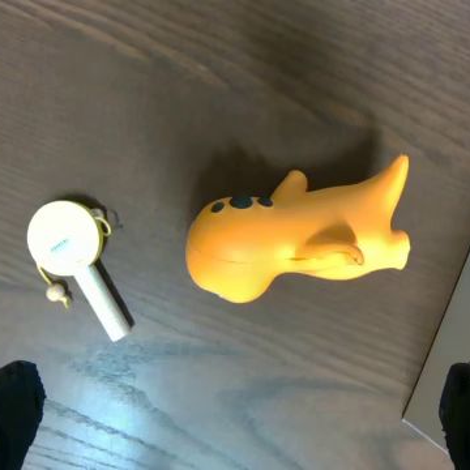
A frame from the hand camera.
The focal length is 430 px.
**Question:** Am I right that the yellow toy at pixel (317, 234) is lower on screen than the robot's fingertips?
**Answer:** no

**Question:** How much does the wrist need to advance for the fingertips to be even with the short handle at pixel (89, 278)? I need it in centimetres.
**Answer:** 17.2 cm

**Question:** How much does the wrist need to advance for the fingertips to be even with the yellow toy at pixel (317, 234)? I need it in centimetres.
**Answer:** 15.2 cm

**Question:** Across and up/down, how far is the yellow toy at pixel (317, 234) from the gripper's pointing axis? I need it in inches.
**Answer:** right 1.9 in, then down 1.4 in

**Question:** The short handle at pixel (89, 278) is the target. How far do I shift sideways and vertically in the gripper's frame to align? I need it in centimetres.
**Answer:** left 9.8 cm, then down 7.9 cm

